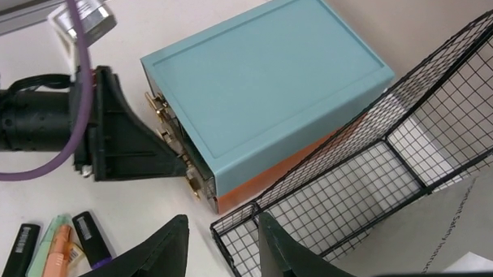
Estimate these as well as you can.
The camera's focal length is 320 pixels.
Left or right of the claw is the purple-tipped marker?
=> left
